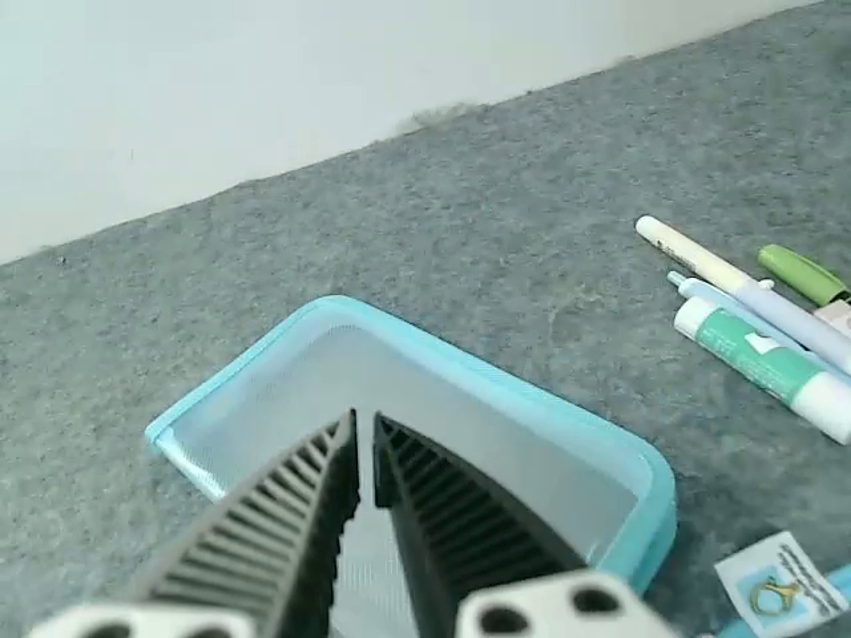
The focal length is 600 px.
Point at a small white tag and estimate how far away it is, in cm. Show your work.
Pixel: (778, 592)
Edges: (737, 612), (815, 568)
Size in the image = sqrt((815 - 737)**2 + (612 - 568)**2) = 90 px
True size ~ 2.9 cm
Distance = focal length * true size / size in the image = 600 * 2.9 / 90 = 19.3 cm
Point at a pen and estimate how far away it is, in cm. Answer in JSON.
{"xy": [778, 311], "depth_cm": 23.0}
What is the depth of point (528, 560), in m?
0.085
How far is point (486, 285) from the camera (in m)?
0.299
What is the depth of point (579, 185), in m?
0.325
